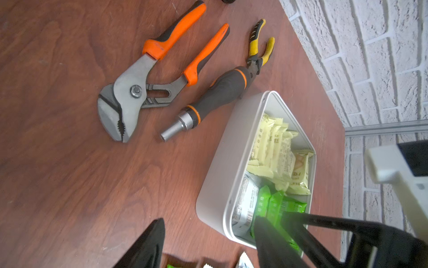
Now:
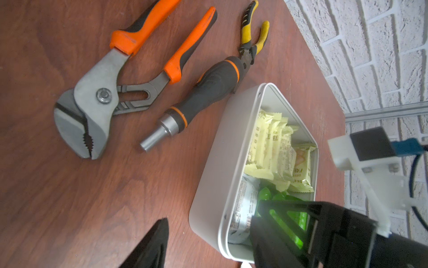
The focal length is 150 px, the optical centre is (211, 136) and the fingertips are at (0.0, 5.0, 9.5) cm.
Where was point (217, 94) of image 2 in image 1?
[226, 97]
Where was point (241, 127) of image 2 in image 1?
[246, 128]
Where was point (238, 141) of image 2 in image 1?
[243, 140]
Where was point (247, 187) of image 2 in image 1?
[248, 184]
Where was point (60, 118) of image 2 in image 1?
[102, 106]
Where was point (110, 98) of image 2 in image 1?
[141, 93]
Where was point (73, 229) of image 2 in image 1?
[102, 200]
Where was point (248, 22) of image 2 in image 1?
[256, 37]
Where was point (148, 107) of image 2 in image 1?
[168, 104]
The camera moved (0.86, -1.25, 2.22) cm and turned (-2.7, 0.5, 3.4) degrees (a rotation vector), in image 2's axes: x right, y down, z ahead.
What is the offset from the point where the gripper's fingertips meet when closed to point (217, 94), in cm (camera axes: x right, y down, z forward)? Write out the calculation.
Same point in image 1: (226, 97)
Lens distortion: small
Without the rotation = (226, 97) rotated by (2.7, -0.5, -3.4) degrees = (222, 89)
Shift in x = 222 − 217 = 5 px, too small to triangulate
Estimated depth ≈ 16.6 cm
Right of the camera ≈ 0.6 cm
Down from the camera ≈ -4.4 cm
Offset = (right, down, depth) − fingertips = (0.6, -4.4, 16.6) − (0.0, 5.0, 9.5) = (0.6, -9.4, 7.1) cm
Would closing now pinch that exact spot? no
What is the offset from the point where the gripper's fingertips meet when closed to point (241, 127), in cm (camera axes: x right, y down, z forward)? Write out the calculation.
Same point in image 1: (246, 128)
Lens distortion: small
Without the rotation = (246, 128) rotated by (2.7, -0.5, -3.4) degrees = (244, 119)
Shift in y = 119 − 127 = -8 px, too small to triangulate
Estimated depth ≈ 16.6 cm
Right of the camera = (x − centre x) × depth / focal length = (241 − 211) × 16.6 / 150 = 3.3 cm
Down from the camera = (y − centre y) × depth / focal length = (127 − 136) × 16.6 / 150 = -1.0 cm
Offset = (right, down, depth) − fingertips = (3.3, -1.0, 16.6) − (0.0, 5.0, 9.5) = (3.3, -6.0, 7.1) cm
Would closing now pinch that exact spot? no
